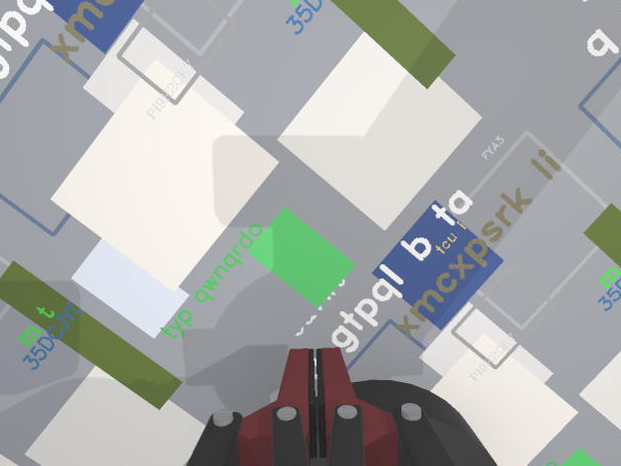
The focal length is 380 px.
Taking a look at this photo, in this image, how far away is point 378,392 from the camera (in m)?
0.155

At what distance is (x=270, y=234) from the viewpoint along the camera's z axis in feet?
0.504

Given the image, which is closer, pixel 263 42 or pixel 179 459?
pixel 263 42

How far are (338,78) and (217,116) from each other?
49 millimetres

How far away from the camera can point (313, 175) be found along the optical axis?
0.495 feet

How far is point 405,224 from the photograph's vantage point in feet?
0.510

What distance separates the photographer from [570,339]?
16.6 centimetres

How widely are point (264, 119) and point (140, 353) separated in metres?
0.109

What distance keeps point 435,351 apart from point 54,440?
0.550 ft

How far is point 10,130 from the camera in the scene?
0.472 feet

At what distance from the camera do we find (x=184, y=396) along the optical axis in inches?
6.38

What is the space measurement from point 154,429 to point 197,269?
73mm

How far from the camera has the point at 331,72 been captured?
0.146 metres

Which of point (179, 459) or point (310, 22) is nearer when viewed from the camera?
point (310, 22)

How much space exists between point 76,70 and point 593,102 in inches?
7.85

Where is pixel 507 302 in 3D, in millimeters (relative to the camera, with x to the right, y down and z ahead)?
(83, 30, 162)

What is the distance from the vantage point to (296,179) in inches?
5.94

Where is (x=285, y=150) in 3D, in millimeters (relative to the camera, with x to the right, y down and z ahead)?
(-10, -32, 149)

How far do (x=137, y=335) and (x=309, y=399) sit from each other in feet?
0.300

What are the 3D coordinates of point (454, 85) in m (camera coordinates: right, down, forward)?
(0.056, -0.057, 0.148)
